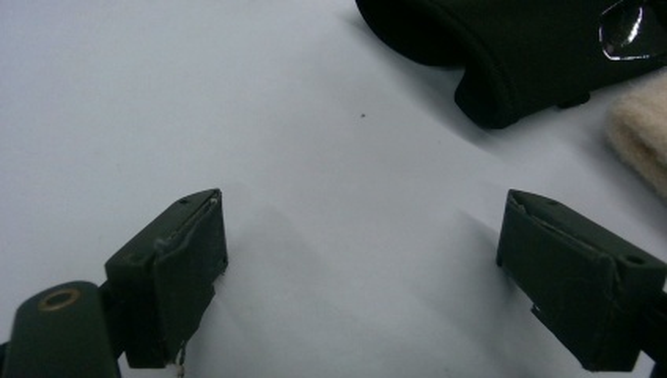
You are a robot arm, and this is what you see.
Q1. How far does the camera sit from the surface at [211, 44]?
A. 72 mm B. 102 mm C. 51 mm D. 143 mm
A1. D

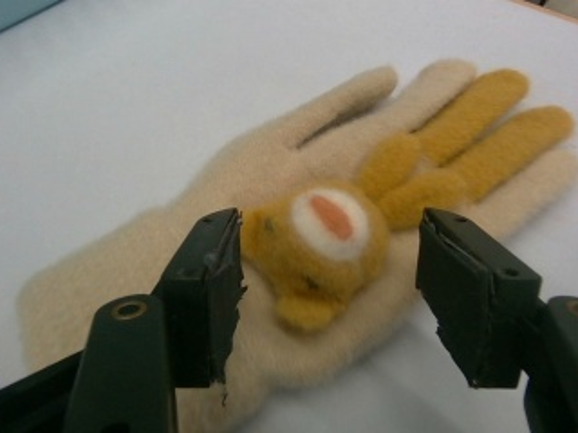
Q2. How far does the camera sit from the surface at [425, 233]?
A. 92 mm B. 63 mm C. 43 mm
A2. A

